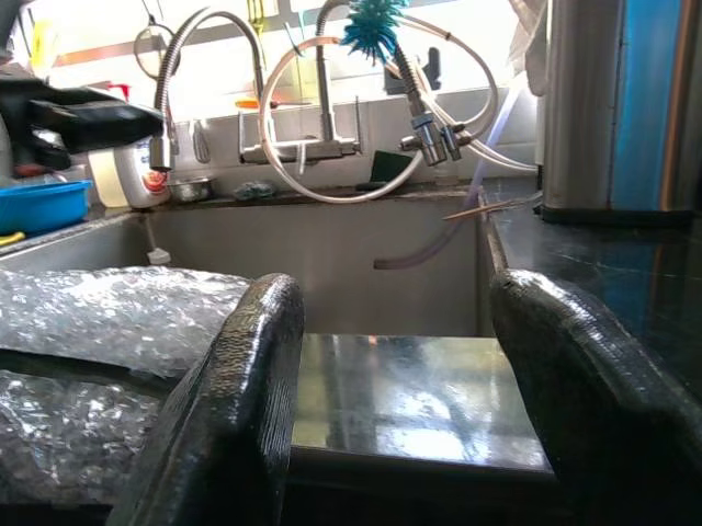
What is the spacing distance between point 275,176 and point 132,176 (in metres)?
0.23

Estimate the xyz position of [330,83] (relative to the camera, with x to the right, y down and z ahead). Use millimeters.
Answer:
(-32, -249, 628)

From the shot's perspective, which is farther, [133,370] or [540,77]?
[540,77]

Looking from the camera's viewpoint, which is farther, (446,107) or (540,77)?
(446,107)

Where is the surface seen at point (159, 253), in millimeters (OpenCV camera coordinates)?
(-302, -2, 675)

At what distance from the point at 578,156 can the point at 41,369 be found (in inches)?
15.12

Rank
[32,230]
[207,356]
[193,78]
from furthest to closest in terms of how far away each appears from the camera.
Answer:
1. [193,78]
2. [32,230]
3. [207,356]

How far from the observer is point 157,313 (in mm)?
203

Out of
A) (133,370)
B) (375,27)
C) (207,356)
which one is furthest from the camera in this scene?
(375,27)

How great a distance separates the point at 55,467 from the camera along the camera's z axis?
0.16 metres

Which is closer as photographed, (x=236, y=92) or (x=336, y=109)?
(x=336, y=109)

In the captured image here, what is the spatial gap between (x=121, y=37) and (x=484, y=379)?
83.5cm

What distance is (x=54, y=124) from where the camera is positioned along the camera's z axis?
9.31 inches

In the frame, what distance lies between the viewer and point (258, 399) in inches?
2.37

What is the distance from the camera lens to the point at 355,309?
670 millimetres

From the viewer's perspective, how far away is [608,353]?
0.06m

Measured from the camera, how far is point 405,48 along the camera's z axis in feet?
1.48

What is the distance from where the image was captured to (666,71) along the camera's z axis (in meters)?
0.31

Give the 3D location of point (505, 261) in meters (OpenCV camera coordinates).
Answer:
(0.107, 0.004, 0.304)

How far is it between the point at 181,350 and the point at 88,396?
0.126ft

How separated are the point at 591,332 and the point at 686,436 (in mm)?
18

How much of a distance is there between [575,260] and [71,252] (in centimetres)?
60.5

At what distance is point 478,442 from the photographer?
0.14 metres
